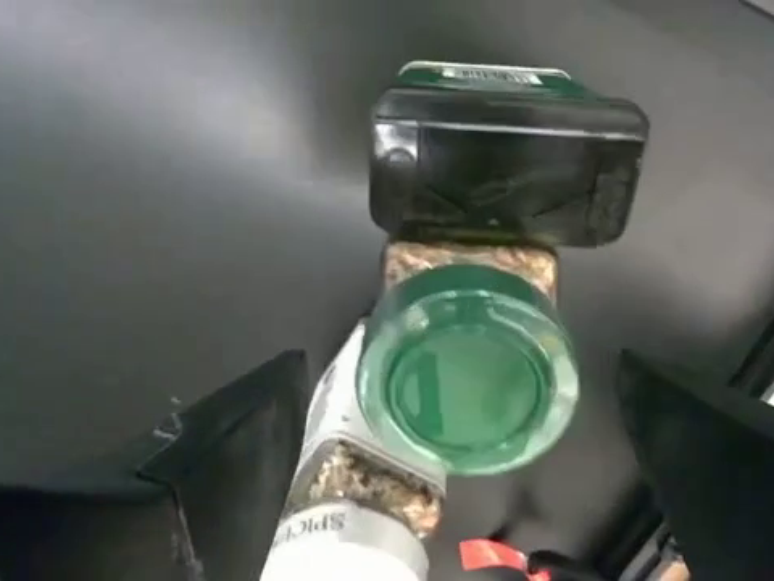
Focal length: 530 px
To aim directly at the white-labelled jar located at column 357, row 509, the end effector must shift, in its own camera frame, down.
The white-labelled jar located at column 357, row 509 is positioned to the gripper's left.
The planar move that aligns the end effector with the green-lidded jar located at column 470, row 375 is 2 mm left and 4 mm up.
To be level with the white-labelled jar located at column 357, row 509, the gripper must still advance 13 mm.
